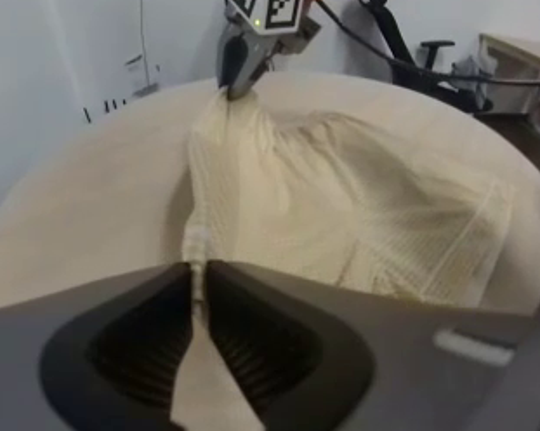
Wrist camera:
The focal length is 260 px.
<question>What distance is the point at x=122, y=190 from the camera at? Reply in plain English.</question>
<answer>Approximately 366 millimeters.</answer>
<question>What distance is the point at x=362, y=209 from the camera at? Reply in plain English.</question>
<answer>Approximately 345 millimeters.</answer>
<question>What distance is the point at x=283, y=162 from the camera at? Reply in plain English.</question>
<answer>Approximately 407 millimeters.</answer>
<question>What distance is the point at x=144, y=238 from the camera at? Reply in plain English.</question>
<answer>Approximately 307 millimeters.</answer>
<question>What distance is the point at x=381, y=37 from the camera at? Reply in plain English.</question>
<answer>Approximately 1498 millimeters.</answer>
